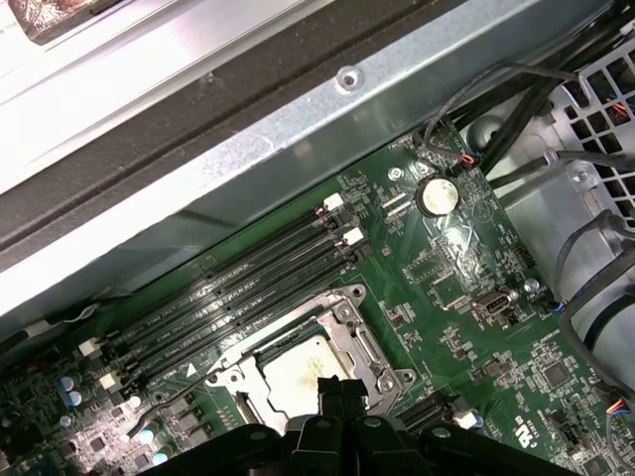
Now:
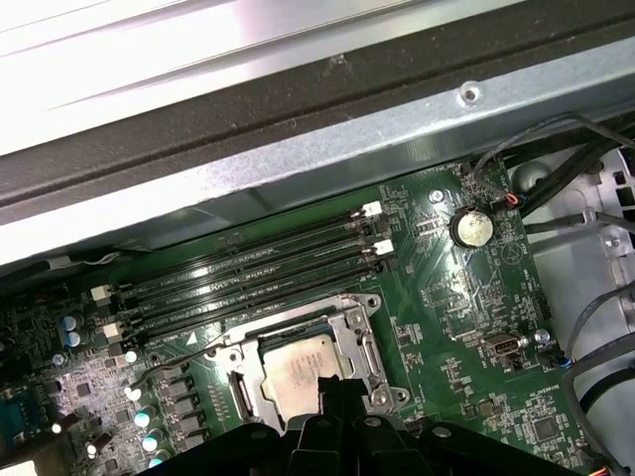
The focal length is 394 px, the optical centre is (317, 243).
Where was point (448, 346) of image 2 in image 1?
[442, 317]
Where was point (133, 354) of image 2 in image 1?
[136, 398]
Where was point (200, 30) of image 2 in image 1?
[128, 66]
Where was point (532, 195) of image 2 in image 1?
[489, 151]
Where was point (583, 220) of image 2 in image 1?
[546, 162]
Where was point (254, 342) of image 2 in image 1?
[251, 358]
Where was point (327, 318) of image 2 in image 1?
[317, 319]
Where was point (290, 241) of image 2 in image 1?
[262, 252]
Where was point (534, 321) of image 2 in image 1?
[520, 272]
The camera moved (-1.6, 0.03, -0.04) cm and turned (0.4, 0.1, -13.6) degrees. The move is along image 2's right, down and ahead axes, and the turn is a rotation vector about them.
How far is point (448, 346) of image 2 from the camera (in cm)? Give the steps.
In image 1: (442, 317)
Lens distortion: small
Without the rotation = (442, 317) rotated by (-0.4, -0.1, 13.6) degrees = (420, 347)
Parallax in x = 420 - 448 = -28 px
Pixels from centre = 420 - 317 = 103 px
Depth = (focal length · move right - pixels from centre · move ahead) / parallax = (394 · (-1.6) - 103 · (-0.04)) / (-28) = (-630.4 - (-4.12)) / (-28) = -626.28 / (-28) = 22.4 cm
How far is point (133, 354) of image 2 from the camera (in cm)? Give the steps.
In image 1: (136, 398)
Lens distortion: small
Without the rotation = (136, 398) rotated by (-0.4, -0.1, 13.6) degrees = (103, 354)
Parallax in x = 103 - 133 = -30 px
Pixels from centre = 103 - 317 = -214 px
Depth = (focal length · move right - pixels from centre · move ahead) / parallax = (394 · (-1.6) - (-214) · (-0.04)) / (-30) = (-630.4 - 8.56) / (-30) = -638.96 / (-30) = 21.3 cm
